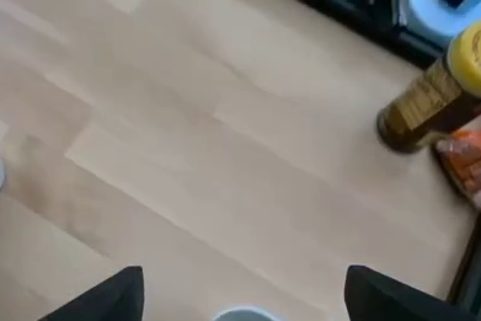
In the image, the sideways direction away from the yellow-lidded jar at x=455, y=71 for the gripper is left.
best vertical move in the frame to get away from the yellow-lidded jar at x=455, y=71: down
